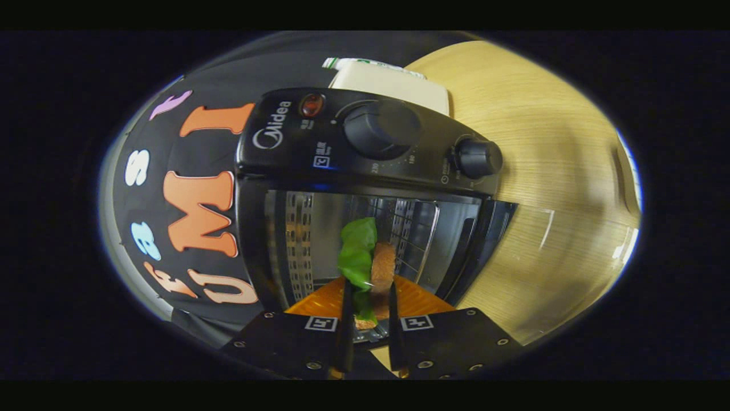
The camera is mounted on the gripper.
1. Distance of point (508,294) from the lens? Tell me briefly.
Looks like 122 millimetres.
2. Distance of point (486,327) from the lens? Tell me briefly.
Looks like 55 millimetres.
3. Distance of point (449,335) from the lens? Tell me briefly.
Looks like 56 millimetres.
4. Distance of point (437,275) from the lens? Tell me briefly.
Looks like 177 millimetres.
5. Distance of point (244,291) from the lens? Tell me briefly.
Looks like 584 millimetres.
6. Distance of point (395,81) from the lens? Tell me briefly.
Looks like 160 millimetres.
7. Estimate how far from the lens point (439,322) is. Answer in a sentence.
I'd say 67 millimetres.
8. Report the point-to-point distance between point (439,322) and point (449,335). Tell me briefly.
Estimated: 11 millimetres.
